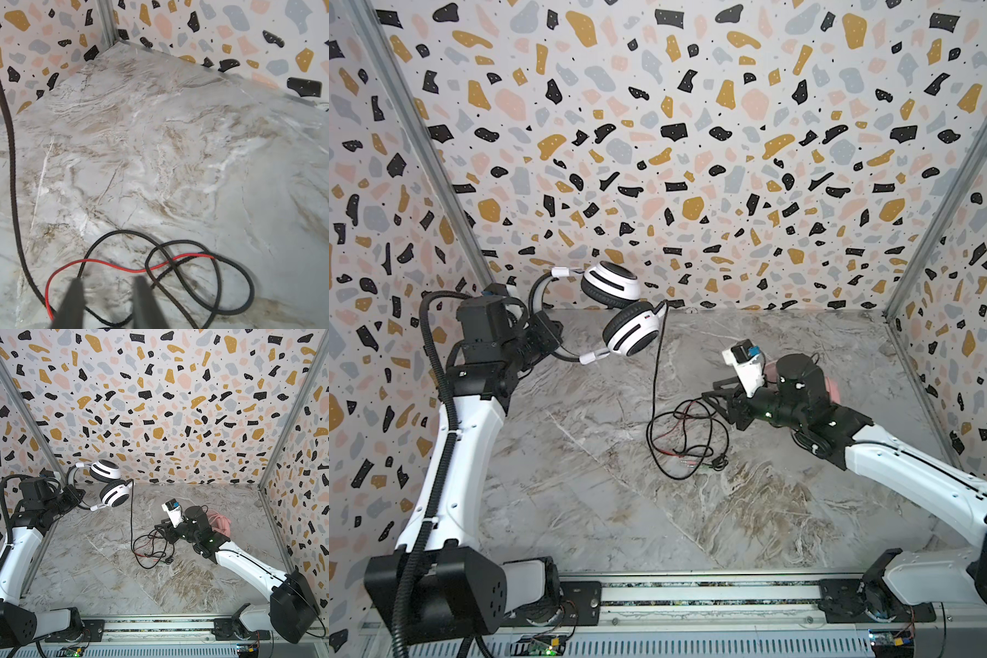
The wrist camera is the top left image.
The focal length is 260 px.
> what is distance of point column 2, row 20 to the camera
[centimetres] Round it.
About 52 cm.
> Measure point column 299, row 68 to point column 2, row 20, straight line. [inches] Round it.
Looks like 25 in.
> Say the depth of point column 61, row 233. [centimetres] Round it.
The depth is 39 cm.
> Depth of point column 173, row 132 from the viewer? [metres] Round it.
Roughly 0.50 m from the viewpoint.
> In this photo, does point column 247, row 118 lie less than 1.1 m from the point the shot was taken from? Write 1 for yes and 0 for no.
1
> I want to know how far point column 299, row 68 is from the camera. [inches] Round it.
21 in, roughly.
